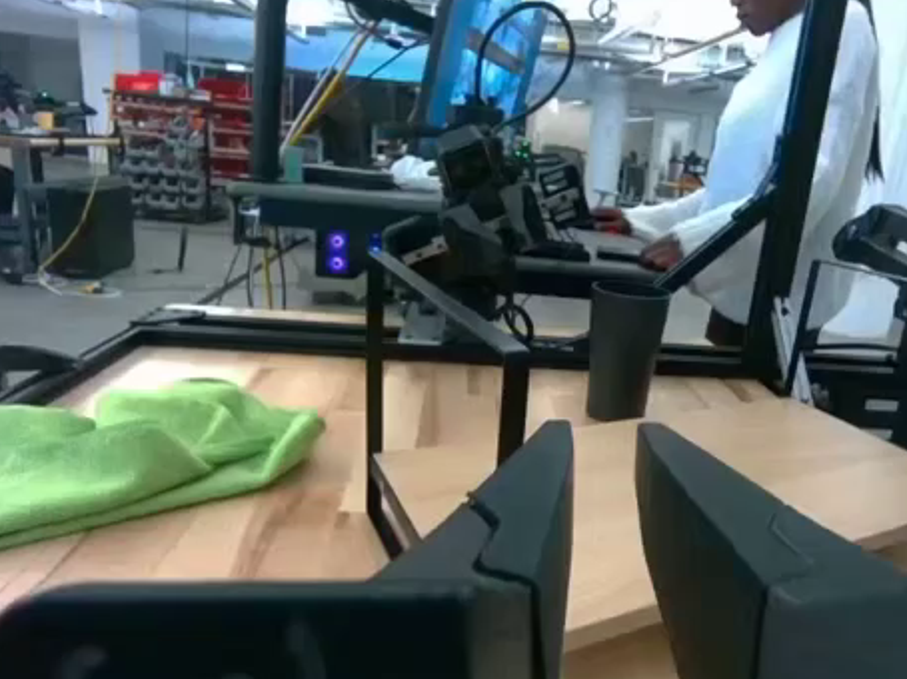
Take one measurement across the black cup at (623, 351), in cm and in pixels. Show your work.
Real size: about 6.4 cm
Edges: (591, 350), (657, 353)
Size in the image = sqrt((657 - 591)^2 + (353 - 350)^2) = 66 px
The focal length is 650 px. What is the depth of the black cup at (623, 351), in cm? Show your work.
Distance from the camera = focal length * real size / size in the image = 650 * 6.4 / 66 = 63.0 cm
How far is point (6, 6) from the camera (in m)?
3.813
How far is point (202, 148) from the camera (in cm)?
425.5
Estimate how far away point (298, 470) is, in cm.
49.4
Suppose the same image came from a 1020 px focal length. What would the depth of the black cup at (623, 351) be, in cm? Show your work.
Distance from the camera = focal length * real size / size in the image = 1020 * 6.4 / 66 = 98.9 cm
